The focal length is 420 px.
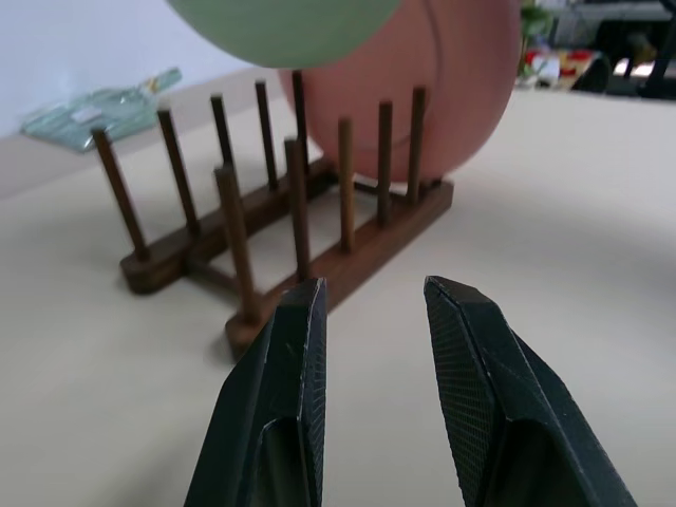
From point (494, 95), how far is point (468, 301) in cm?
21.0

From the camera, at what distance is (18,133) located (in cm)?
52.0

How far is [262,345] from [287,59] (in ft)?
0.599

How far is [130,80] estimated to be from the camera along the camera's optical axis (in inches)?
24.27

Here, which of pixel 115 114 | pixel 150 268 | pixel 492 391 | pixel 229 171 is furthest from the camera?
pixel 115 114

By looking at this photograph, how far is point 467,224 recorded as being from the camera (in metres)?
0.297

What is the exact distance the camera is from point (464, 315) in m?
0.074

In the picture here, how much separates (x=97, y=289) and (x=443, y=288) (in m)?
0.232

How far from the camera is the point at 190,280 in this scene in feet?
0.838

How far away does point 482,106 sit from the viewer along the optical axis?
9.87 inches

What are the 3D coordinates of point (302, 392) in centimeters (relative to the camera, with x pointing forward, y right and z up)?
(6.2, -0.5, -2.0)

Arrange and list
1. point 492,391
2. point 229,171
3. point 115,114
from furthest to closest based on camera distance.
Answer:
point 115,114 > point 229,171 > point 492,391

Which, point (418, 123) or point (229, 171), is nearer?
point (229, 171)

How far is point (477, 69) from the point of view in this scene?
0.775ft

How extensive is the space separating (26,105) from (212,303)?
479 mm

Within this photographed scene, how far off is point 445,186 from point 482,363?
0.261 m

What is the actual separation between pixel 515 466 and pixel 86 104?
0.641 m

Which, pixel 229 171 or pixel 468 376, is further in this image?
pixel 229 171

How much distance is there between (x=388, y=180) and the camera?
0.254m

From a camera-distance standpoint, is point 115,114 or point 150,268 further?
point 115,114

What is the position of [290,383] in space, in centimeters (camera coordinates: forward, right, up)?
(6.3, -0.7, -1.9)

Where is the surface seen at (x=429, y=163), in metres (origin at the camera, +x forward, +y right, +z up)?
(0.285, 0.062, 0.064)

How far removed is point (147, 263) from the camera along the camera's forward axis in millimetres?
244
